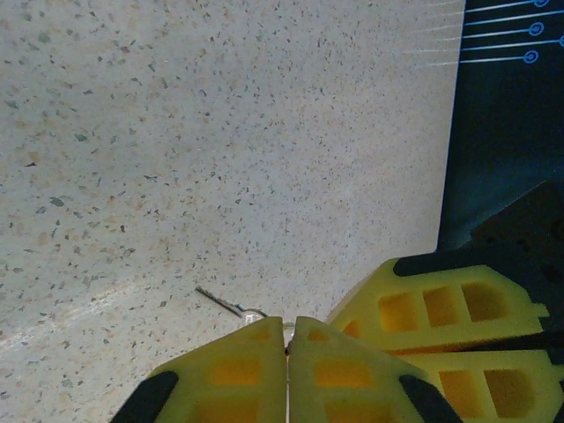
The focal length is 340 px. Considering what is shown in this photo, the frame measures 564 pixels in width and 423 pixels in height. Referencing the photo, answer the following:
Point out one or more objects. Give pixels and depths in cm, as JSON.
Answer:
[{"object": "thin silver key", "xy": [220, 300], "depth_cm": 21.1}]

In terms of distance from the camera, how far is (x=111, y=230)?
0.490 feet

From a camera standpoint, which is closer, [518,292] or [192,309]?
[518,292]

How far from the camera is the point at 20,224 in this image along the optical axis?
123 millimetres

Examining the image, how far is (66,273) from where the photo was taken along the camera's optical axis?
0.14 m

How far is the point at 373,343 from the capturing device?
0.304 ft

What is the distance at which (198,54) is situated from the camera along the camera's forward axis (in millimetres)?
167

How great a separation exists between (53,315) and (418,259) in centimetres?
14.0

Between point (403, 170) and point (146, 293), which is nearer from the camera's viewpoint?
point (146, 293)

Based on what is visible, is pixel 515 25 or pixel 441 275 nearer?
pixel 441 275

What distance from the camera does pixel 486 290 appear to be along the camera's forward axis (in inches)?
3.72

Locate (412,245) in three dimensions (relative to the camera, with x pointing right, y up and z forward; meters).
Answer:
(0.197, -0.052, 0.516)

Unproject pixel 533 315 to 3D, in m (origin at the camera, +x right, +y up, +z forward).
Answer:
(0.067, -0.028, 0.090)

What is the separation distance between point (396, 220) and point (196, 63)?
33.7 cm

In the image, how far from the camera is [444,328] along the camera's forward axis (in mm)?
91

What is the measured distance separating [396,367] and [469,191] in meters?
0.62

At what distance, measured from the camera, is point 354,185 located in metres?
0.33

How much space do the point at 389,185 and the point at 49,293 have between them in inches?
13.63
